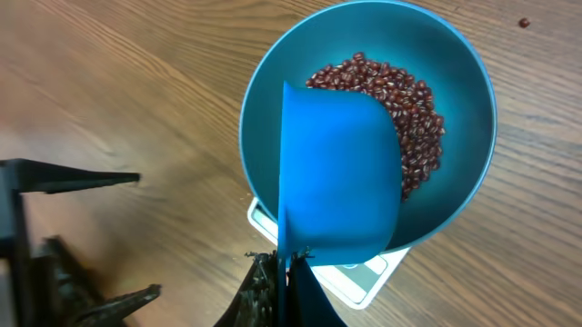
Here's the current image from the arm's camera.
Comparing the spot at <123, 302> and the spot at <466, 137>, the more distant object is the spot at <123, 302>.
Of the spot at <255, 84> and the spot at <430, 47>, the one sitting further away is the spot at <255, 84>.
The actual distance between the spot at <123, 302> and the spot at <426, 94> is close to 28.2 cm.
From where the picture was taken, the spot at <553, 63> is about 22.6 cm away.
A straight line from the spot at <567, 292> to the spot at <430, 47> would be 21.0 cm long.
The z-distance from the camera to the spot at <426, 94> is 22.2 cm.
